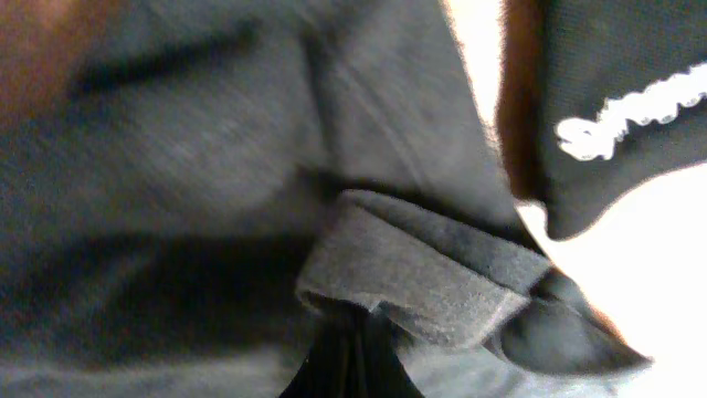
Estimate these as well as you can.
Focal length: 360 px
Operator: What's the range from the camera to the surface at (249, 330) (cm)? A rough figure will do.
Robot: 11 cm
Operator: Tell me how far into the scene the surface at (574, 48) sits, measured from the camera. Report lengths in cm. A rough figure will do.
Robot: 8 cm
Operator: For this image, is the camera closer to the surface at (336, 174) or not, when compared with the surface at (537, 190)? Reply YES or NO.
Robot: YES
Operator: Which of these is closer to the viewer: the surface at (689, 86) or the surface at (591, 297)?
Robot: the surface at (689, 86)
